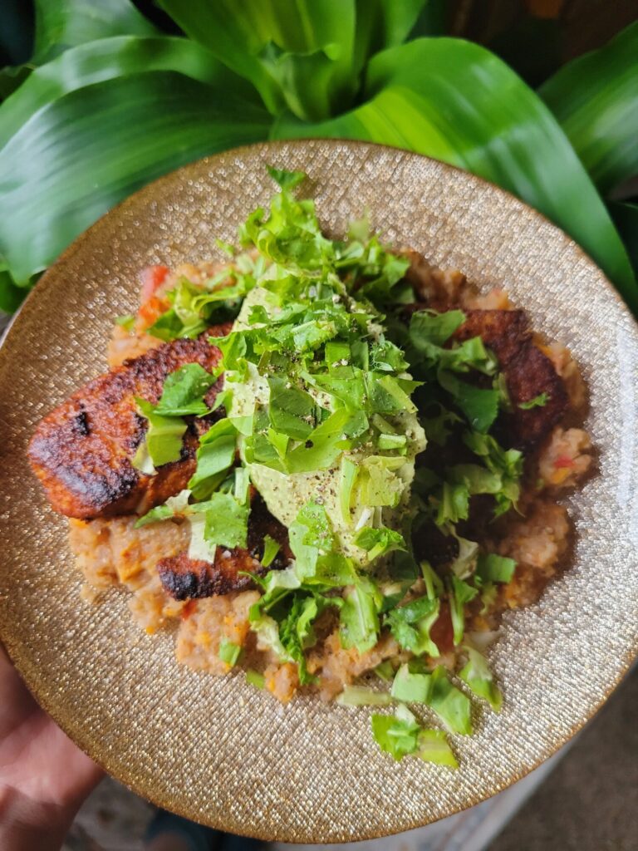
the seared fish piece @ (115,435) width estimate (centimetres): 5.3
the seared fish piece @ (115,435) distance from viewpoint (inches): 14.0
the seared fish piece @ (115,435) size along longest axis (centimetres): 9.3
